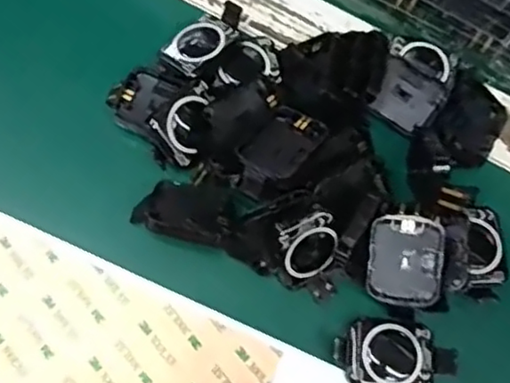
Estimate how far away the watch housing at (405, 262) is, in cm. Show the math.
Endpoints: (405, 214), (405, 307)
Actual size ≈ 4.4 cm
Size in the image = 307 − 214 = 93 px
Focal length ≈ 650 px
Depth = focal length × actual size / size in the image = 650 × 4.4 / 93 = 30.8 cm
